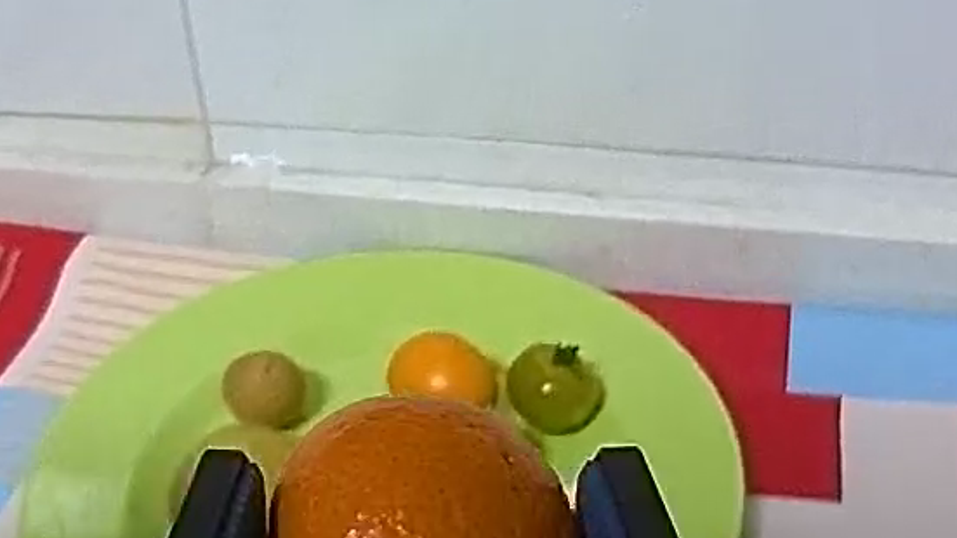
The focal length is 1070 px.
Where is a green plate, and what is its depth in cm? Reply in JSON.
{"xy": [108, 464], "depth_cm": 33.1}
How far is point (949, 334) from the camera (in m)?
0.35
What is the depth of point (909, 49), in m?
0.34
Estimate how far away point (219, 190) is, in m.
0.43
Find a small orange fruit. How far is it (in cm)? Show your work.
Position in the image: (436, 361)
Edge pixels: (390, 360), (495, 372)
Size in pixels = √((495 - 390)² + (372 - 360)²) = 106 px
Real size ≈ 3.4 cm
Distance from the camera = focal length · real size / size in pixels = 1070 · 3.4 / 106 = 34.3 cm
